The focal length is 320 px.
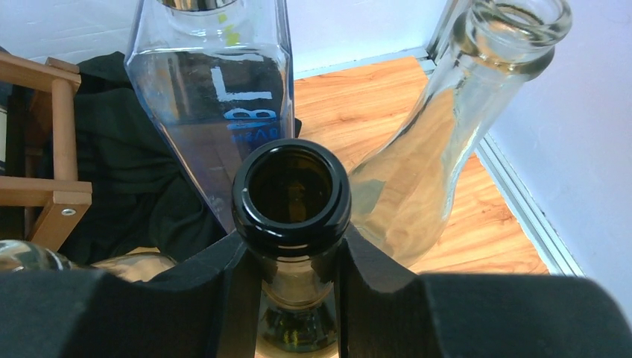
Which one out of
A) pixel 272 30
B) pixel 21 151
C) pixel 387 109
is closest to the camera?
pixel 272 30

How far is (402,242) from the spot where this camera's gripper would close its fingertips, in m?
0.10

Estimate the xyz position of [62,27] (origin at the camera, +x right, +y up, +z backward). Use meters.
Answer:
(-0.265, 0.158, -0.336)

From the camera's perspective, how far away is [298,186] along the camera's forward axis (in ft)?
0.36

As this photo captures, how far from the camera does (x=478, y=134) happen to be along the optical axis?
139 millimetres

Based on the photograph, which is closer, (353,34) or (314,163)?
(314,163)

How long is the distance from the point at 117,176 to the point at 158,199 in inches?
1.80

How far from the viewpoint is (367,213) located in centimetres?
20.3

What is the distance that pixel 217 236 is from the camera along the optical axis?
307mm

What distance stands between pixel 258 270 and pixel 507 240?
0.35m

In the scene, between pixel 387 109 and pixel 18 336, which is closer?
pixel 18 336

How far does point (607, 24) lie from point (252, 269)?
406 mm

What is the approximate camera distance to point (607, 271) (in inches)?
14.72

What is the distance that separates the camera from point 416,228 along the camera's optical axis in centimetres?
20.3

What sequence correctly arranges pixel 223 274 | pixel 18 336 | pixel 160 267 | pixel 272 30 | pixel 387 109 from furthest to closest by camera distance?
pixel 387 109 > pixel 160 267 > pixel 272 30 > pixel 223 274 > pixel 18 336

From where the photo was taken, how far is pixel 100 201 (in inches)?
12.32

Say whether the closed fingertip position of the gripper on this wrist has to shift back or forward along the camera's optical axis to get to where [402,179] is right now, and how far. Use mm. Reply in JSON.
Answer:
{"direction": "forward", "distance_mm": 26}

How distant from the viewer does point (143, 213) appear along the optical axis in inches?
12.61

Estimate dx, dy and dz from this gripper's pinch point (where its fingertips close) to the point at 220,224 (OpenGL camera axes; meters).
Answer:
(-0.060, -0.014, -0.081)

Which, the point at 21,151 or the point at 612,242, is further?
the point at 612,242

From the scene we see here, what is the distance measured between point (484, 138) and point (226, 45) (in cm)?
46.2

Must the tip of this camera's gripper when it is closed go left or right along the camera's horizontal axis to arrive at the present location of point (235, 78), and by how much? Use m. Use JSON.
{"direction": "left", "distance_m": 0.022}

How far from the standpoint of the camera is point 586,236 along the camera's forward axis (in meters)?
0.39

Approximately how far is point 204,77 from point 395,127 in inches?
14.07

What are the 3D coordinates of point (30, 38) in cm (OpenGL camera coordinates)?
(-29.9, 14.7, -33.7)

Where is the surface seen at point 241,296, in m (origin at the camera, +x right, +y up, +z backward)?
(-0.021, -0.035, -0.094)

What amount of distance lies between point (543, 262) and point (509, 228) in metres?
0.05
